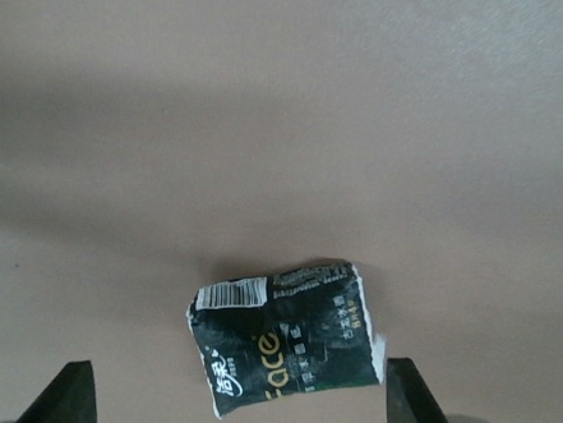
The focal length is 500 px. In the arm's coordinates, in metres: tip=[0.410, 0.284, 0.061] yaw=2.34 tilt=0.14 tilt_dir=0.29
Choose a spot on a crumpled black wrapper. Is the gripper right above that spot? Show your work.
Crumpled black wrapper: pixel (286, 338)
Spot straight below the gripper: (251, 318)
Error right in the picture ≈ 0.014 m
Error up in the picture ≈ -0.005 m
Picture right, in the arm's axes = (cos(yaw), sin(yaw)) = (cos(2.34), sin(2.34)) = (-0.696, 0.718)
Picture up, in the arm's axes = (-sin(yaw), cos(yaw)) = (-0.718, -0.696)
Move = error right × picture right + error up × picture up = 0.014 × (-0.696, 0.718) + (-0.005) × (-0.718, -0.696) = (-0.006, 0.014) m
Goal = tip + move = (0.410, 0.284) + (-0.006, 0.014) = (0.404, 0.298) m
Length of the move = √((-0.006)² + 0.014²) = 0.015 m
Lined up (within 0.02 m)? 0.015 < 0.02, so yes
